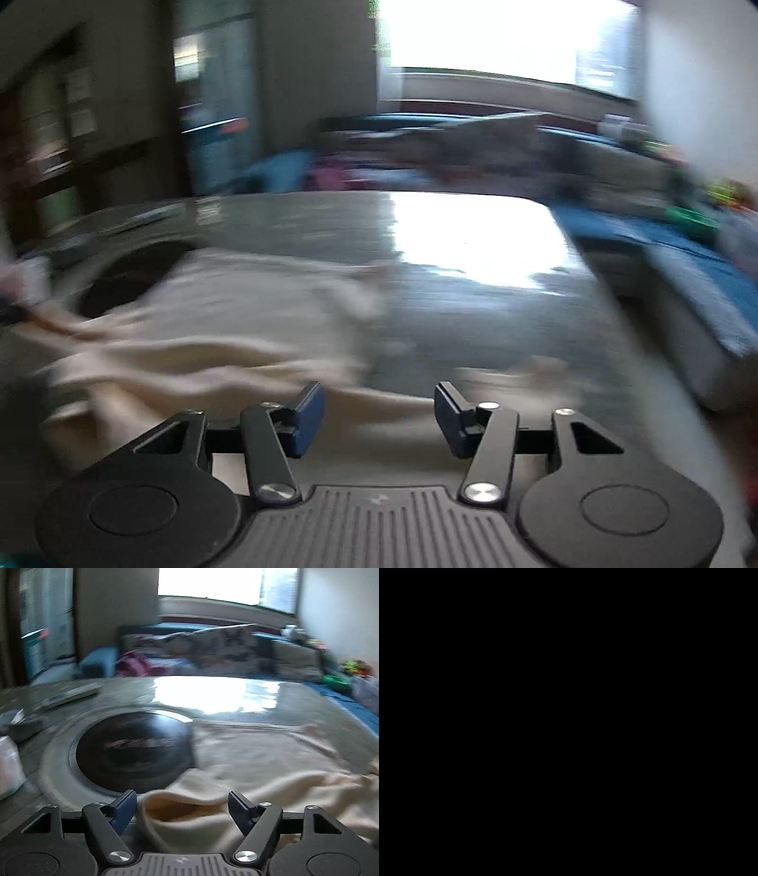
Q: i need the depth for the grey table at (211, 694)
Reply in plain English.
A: Somewhere near 57.3 cm.
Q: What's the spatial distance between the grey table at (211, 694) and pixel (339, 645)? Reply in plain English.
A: Close to 248.4 cm.
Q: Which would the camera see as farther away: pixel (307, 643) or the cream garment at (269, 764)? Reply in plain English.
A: pixel (307, 643)
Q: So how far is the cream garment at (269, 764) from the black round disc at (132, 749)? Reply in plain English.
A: 22.9 cm
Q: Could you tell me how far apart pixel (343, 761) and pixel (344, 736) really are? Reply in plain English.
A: It comes to 12.7 cm.
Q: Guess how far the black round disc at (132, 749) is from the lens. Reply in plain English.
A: It's roughly 35.4 cm from the lens.
